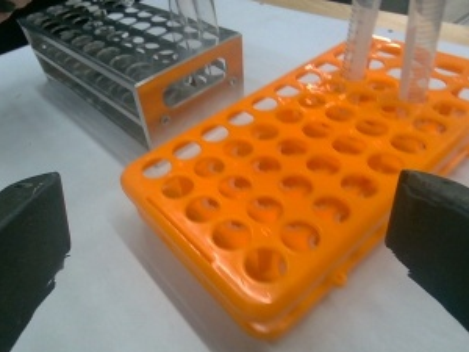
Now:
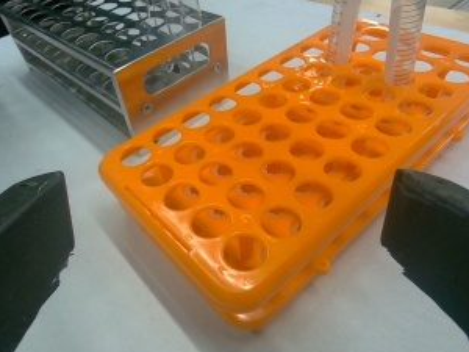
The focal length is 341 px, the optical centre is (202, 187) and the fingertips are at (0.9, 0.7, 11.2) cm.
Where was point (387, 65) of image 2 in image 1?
[402, 83]
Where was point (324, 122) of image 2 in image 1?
[340, 138]
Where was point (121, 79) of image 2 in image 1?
[141, 92]
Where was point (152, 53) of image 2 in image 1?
[172, 68]
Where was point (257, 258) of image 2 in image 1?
[275, 271]
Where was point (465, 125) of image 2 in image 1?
out of view
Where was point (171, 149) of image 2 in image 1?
[191, 162]
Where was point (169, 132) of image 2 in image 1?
[187, 144]
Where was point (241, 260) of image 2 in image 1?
[259, 272]
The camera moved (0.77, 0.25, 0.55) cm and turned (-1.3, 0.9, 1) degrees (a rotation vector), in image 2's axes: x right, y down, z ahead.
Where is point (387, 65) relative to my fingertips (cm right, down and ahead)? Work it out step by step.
In image 1: (402, 83)
Lens distortion: small
With the camera's turn undone = (402, 83) rotated by (1.3, -0.9, -1) degrees = (394, 72)
Disparity in x = 394 - 387 = 7 px, too small to triangulate
Depth ~ 20.7 cm
Right of the camera = (x - centre x) * depth / focal length = (387 - 202) * 20.7 / 341 = 11.2 cm
Down from the camera = (y - centre y) * depth / focal length = (65 - 187) * 20.7 / 341 = -7.4 cm
Offset = (right, down, depth) - fingertips = (11.2, -7.4, 20.7) - (0.9, 0.7, 11.2) = (10.3, -8.1, 9.5) cm
Between the fingers? no
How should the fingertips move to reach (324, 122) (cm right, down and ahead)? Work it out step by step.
In image 1: (340, 138)
Lens distortion: small
With the camera's turn undone = (340, 138) rotated by (1.3, -0.9, -1) degrees = (333, 128)
Disparity in x = 333 - 324 = 9 px, too small to triangulate
Depth ~ 19.6 cm
Right of the camera = (x - centre x) * depth / focal length = (324 - 202) * 19.6 / 341 = 7.0 cm
Down from the camera = (y - centre y) * depth / focal length = (122 - 187) * 19.6 / 341 = -3.7 cm
Offset = (right, down, depth) - fingertips = (7.0, -3.7, 19.6) - (0.9, 0.7, 11.2) = (6.1, -4.4, 8.4) cm
Between the fingers? no
